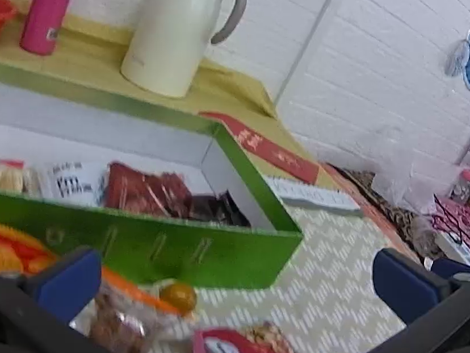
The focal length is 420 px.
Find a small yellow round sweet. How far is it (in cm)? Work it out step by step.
Location: (181, 294)
Edge pixels: (166, 285), (195, 308)
Size in pixels = sqrt((195 - 166)^2 + (308 - 285)^2) = 37 px
True size: about 2.8 cm
Distance from the camera = focal length * true size / size in pixels = 420 * 2.8 / 37 = 31.8 cm
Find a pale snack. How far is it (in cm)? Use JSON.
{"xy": [7, 173], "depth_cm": 30.1}
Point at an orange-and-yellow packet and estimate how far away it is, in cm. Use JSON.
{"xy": [13, 249], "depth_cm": 23.5}
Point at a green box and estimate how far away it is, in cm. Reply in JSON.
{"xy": [138, 245], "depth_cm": 28.9}
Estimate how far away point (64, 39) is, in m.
0.72
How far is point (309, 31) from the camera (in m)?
0.93
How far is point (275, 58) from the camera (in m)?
0.93
